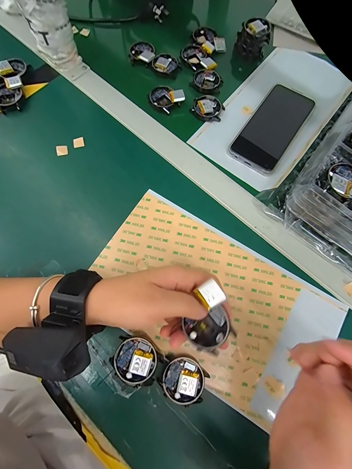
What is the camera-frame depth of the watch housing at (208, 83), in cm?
37.8
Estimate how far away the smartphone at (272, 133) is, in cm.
34.8
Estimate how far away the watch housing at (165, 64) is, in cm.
38.5
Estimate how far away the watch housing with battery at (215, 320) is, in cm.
20.5
